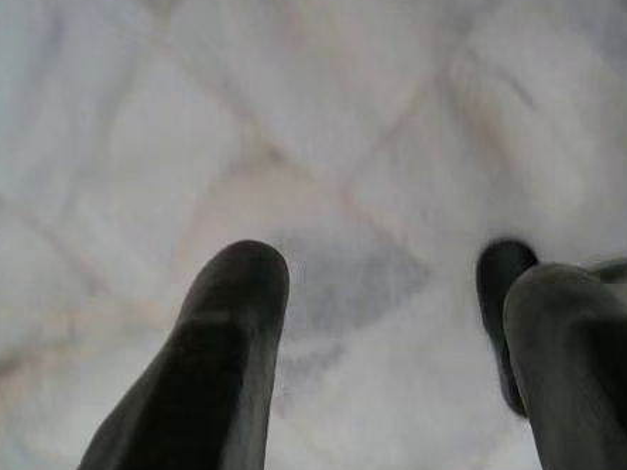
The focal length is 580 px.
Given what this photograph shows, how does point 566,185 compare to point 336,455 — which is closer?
point 566,185

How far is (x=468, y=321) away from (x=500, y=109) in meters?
0.23

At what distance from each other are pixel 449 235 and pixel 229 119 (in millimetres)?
277

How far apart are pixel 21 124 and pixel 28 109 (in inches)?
0.80

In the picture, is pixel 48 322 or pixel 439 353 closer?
pixel 439 353

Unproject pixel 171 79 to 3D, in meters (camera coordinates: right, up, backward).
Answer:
(-0.158, 0.174, -0.667)

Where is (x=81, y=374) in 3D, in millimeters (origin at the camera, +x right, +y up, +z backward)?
(-282, -171, -715)

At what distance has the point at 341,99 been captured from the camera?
637mm

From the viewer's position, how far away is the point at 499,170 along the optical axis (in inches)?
24.15

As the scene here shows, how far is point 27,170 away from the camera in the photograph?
0.71m

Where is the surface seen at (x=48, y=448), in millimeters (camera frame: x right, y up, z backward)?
(-332, -268, -734)

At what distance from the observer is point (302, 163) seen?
2.127ft

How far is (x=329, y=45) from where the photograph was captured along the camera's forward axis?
63.5 cm

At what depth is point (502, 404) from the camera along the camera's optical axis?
24.76 inches

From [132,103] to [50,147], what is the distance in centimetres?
11.4

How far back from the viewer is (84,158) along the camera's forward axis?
2.271 ft

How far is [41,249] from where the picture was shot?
2.331 feet

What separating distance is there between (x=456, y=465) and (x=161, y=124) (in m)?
0.52

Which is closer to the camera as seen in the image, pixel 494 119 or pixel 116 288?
pixel 494 119

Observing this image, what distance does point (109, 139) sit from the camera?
68.5cm

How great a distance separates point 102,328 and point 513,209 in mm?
498
